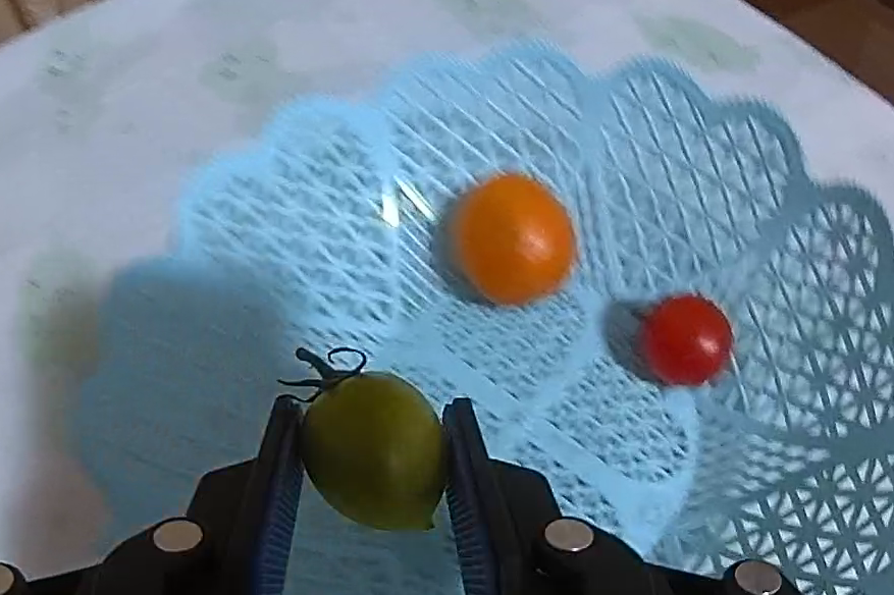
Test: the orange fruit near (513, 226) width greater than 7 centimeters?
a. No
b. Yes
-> a
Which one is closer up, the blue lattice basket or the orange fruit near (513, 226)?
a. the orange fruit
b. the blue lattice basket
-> b
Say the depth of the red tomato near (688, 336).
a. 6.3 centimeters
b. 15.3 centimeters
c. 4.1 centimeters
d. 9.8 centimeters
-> b
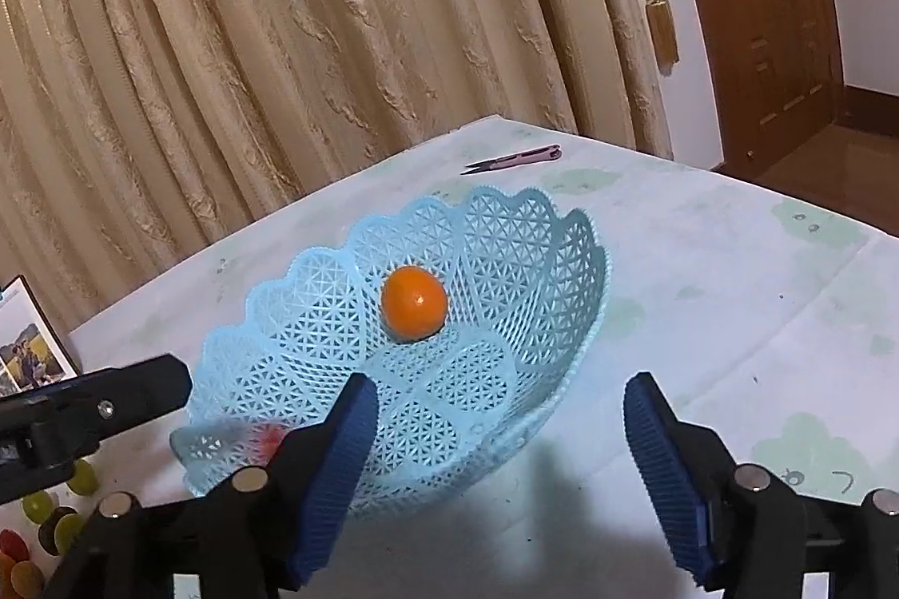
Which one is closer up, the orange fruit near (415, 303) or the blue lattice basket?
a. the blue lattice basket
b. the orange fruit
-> a
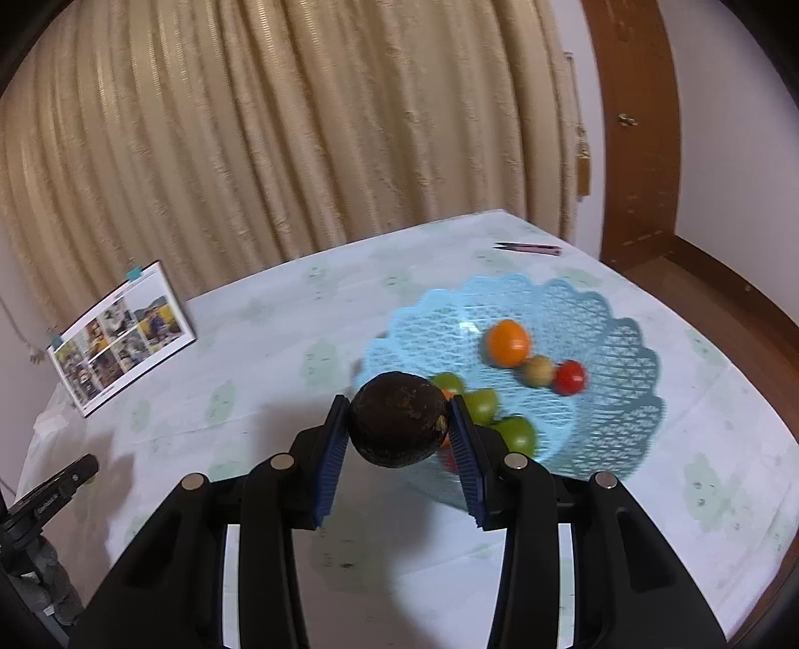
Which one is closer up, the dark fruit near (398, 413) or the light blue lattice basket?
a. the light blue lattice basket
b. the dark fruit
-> b
